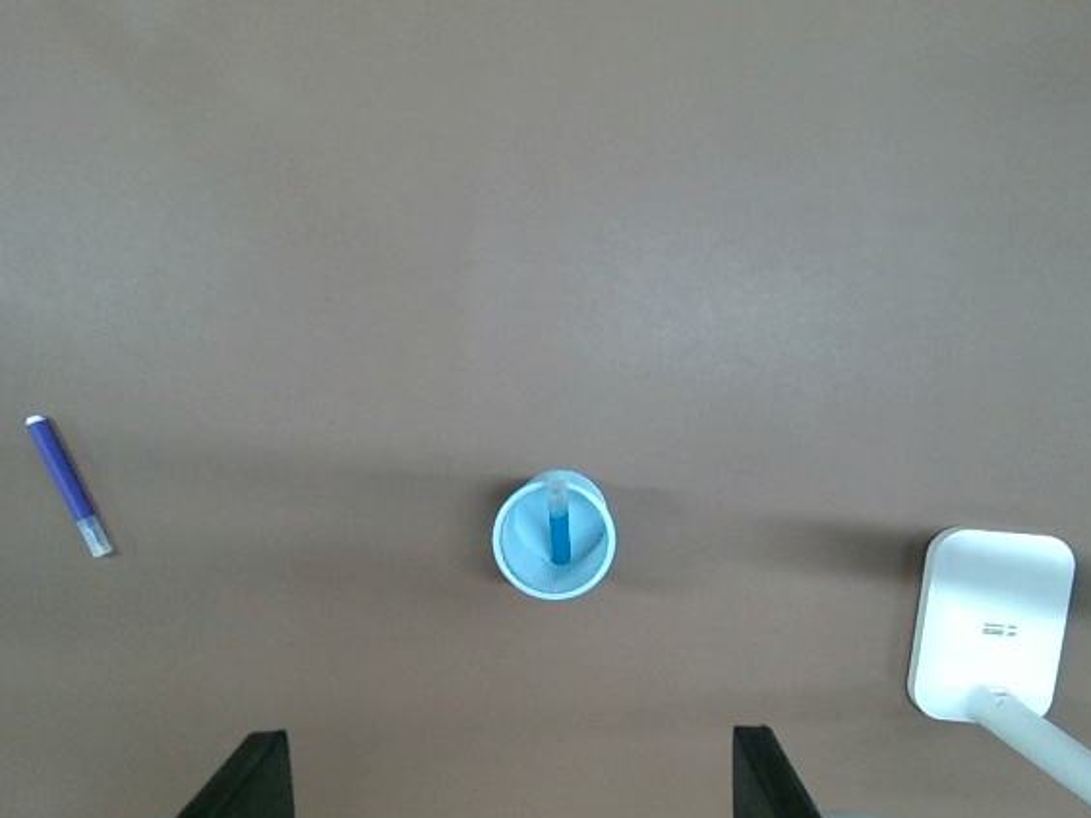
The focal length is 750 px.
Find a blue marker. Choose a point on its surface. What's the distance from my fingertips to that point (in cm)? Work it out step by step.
Where the fingertips would meet: pixel (512, 739), depth ≈ 16.4 cm
Blue marker: pixel (60, 468), depth ≈ 64.5 cm
Ahead = object depth - fingertip depth = 64.5 - 16.4 = 48.1 cm
Right of the fingertips ≈ -42.5 cm
Down from the fingertips ≈ -5.8 cm
Straight-line distance = sqrt(ahead^2 + right^2 + down^2) = sqrt(48.1^2 + (-42.5)^2 + (-5.8)^2) = 64.4 cm
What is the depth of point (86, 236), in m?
0.63
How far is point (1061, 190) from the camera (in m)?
0.59
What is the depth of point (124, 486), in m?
0.65
